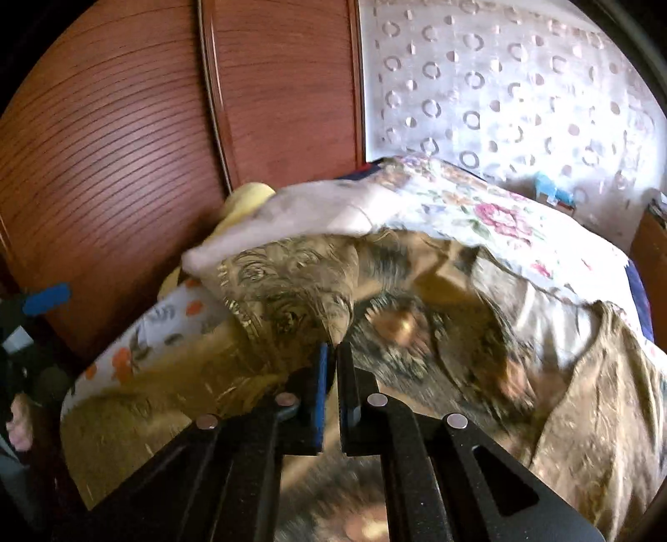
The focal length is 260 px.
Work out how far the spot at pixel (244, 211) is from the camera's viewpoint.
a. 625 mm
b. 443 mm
b. 443 mm
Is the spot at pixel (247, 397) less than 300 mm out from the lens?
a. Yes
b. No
a. Yes
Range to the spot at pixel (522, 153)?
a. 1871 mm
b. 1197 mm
b. 1197 mm
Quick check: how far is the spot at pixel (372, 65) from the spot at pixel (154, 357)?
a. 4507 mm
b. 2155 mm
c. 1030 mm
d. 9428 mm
b. 2155 mm
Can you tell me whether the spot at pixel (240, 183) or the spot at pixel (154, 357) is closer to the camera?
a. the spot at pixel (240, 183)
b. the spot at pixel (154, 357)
b. the spot at pixel (154, 357)
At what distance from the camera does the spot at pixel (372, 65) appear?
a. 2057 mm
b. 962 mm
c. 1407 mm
c. 1407 mm
